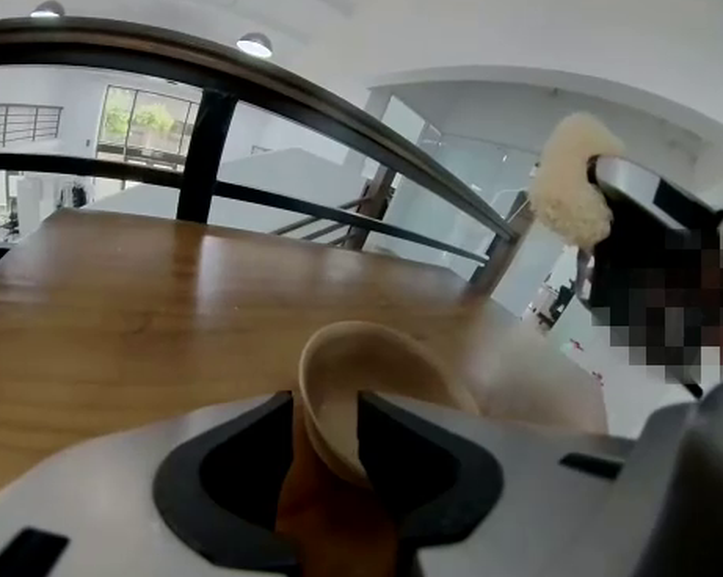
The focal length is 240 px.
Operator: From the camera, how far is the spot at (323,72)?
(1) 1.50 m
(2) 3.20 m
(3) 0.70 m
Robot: 2
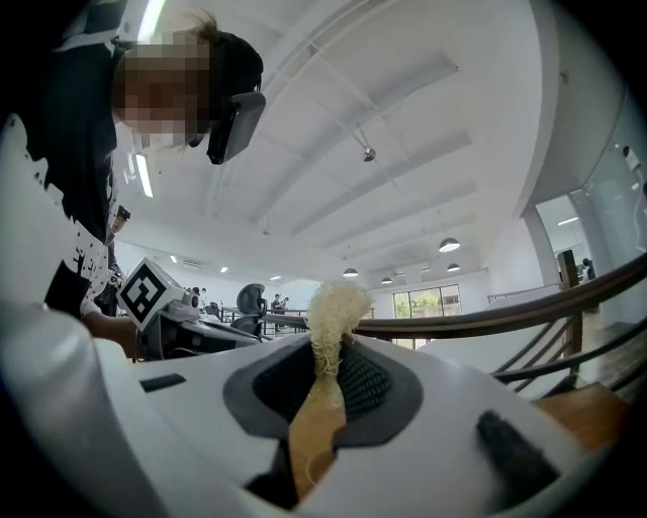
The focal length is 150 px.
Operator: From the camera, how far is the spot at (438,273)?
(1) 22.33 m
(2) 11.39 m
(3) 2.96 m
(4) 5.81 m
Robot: 4
